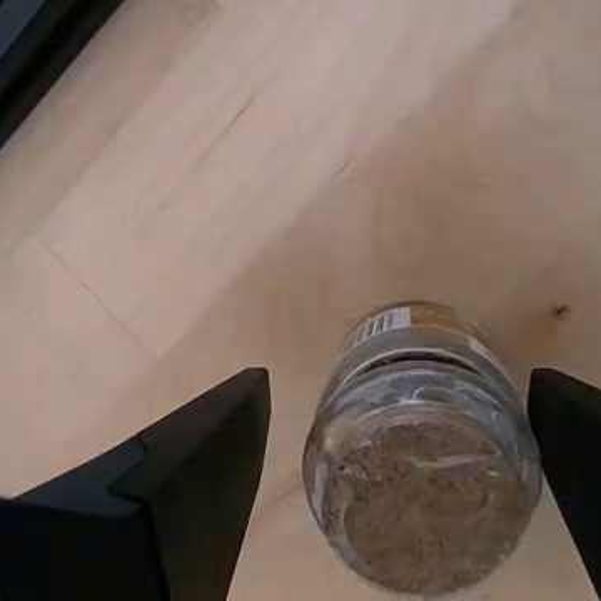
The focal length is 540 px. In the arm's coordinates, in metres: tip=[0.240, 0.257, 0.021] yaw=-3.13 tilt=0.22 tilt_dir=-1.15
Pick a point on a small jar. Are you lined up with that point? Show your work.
Small jar: pixel (423, 449)
Where the gripper would land: (398, 399)
Gap right in the picture ≈ 0.004 m
Gap up in the picture ≈ 0.002 m
Picture right, in the arm's axes = (cos(yaw), sin(yaw)) = (cos(-3.13), sin(-3.13)) = (-1.000, -0.012)
Picture up, in the arm's axes = (-sin(yaw), cos(yaw)) = (0.012, -1.000)
Move = gap right · picture right + gap up · picture up = 0.004 · (-1.000, -0.012) + 0.002 · (0.012, -1.000) = (-0.004, -0.002) m
New position = tip + move = (0.240, 0.257) + (-0.004, -0.002) = (0.236, 0.255) m
Length of the move = √((-0.004)² + (-0.002)²) = 0.004 m
Lined up (within 0.02 m)? 0.004 < 0.02, so yes
